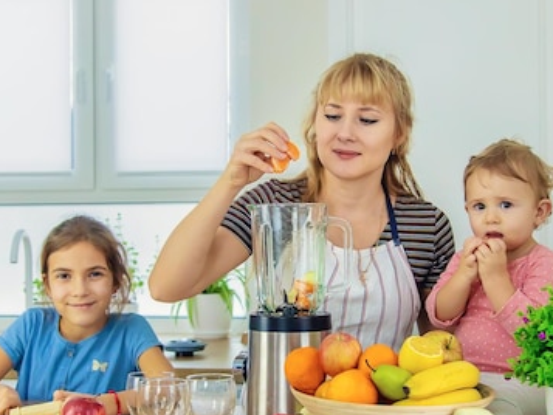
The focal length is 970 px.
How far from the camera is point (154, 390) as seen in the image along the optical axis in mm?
1448

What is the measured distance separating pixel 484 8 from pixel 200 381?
137cm

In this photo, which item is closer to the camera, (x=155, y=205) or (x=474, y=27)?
(x=474, y=27)

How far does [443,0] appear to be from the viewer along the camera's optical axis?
2468 mm

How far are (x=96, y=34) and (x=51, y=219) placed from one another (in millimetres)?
697

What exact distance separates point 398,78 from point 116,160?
1.95 m

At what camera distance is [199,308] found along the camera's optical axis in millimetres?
3196

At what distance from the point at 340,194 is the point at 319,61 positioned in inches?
54.1

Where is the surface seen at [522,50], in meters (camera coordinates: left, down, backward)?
(-0.61, -0.39, -2.43)

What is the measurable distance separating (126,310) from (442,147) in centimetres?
127

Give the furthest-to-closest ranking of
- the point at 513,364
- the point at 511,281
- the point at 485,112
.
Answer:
the point at 485,112 > the point at 511,281 > the point at 513,364

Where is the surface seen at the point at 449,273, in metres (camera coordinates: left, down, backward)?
(-0.31, 0.12, -1.72)

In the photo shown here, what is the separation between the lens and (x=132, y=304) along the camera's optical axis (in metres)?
3.18

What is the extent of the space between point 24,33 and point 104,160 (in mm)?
568

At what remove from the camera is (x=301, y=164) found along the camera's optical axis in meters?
3.01

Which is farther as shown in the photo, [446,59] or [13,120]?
[13,120]

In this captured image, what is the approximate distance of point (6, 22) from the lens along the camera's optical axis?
11.7 ft

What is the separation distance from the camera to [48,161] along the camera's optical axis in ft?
11.5

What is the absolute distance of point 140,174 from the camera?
3455 mm

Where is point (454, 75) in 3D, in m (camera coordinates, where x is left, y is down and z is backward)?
(-0.45, -0.33, -2.46)

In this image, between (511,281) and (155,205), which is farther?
(155,205)

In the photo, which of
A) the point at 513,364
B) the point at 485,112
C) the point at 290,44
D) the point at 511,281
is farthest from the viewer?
the point at 290,44

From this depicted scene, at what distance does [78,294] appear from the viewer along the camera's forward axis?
195 centimetres
